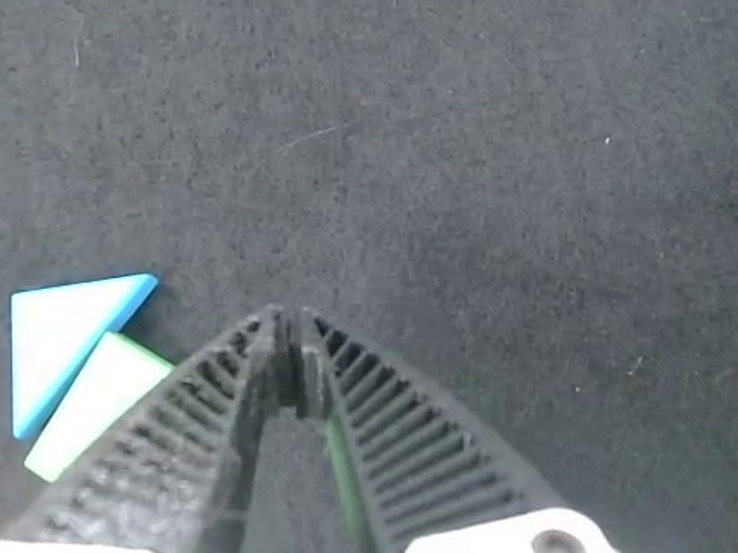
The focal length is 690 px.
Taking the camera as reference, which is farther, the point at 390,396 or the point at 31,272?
the point at 31,272

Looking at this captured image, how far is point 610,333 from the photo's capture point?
166 mm

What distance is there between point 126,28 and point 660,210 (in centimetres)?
14.7

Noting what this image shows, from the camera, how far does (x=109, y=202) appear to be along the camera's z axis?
17.8 centimetres

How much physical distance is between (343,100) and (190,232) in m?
0.05

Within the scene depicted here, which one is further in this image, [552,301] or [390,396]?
[552,301]

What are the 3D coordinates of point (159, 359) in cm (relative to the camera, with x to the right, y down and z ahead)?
(-5.0, 2.0, 16.6)

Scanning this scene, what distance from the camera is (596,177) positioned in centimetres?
17.2

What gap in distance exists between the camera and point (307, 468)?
0.542 ft

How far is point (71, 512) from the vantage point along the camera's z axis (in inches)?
3.29

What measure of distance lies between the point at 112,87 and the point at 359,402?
0.12 metres

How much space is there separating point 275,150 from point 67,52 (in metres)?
0.07

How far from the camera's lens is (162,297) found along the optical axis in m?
0.17

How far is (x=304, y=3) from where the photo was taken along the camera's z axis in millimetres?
184

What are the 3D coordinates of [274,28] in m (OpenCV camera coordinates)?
(-0.025, -0.067, 0.183)

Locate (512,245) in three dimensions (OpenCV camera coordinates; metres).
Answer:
(0.035, -0.008, 0.170)

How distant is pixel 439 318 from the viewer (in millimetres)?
168

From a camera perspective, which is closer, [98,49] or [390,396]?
[390,396]

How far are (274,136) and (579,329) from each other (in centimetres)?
9.0

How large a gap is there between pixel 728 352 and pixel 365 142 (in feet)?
0.32

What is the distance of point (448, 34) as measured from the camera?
0.590 ft
